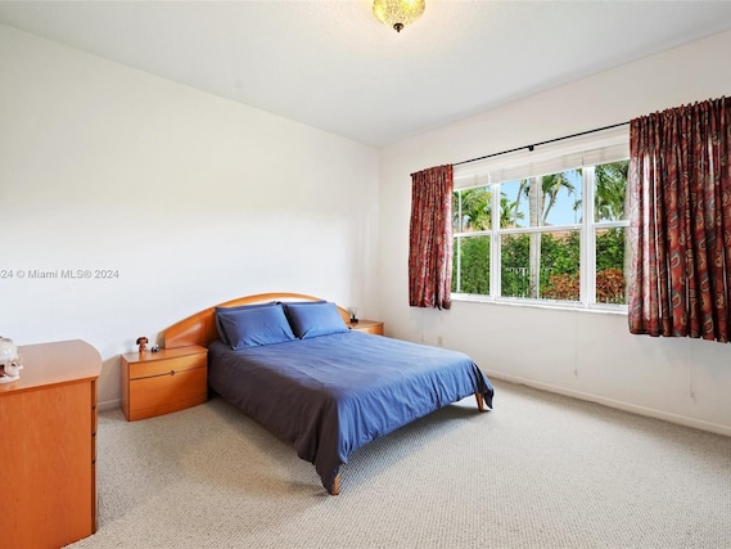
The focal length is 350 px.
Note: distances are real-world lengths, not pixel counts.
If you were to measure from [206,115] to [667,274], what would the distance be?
13.6 feet

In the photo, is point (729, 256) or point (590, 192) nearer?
point (729, 256)

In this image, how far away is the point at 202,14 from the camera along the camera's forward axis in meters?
2.33

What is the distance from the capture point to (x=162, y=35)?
8.34 feet

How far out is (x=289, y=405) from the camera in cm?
215

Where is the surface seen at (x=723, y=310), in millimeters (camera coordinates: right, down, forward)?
(2428, 244, 2391)

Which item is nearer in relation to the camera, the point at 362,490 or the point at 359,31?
the point at 362,490

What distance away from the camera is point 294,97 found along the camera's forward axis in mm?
3462

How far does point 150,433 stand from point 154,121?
8.41ft

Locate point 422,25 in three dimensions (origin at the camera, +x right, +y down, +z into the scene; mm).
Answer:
(385, -1701, 2405)

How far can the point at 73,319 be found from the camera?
271cm

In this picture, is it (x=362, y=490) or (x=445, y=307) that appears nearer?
(x=362, y=490)

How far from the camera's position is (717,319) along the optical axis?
7.97 feet

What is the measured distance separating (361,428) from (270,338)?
1552 millimetres

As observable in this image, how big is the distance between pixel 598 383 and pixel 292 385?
264 cm

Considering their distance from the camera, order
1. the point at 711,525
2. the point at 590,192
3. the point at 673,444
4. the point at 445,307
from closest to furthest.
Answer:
the point at 711,525, the point at 673,444, the point at 590,192, the point at 445,307

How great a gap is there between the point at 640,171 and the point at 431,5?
2040 millimetres

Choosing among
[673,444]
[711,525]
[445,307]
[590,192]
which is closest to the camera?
[711,525]

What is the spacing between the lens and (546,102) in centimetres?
334

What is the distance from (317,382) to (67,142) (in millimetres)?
2648

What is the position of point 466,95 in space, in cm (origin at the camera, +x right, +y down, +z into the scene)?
(98, -173, 341)

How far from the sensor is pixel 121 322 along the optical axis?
2.93 meters

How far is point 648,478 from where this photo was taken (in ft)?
6.54
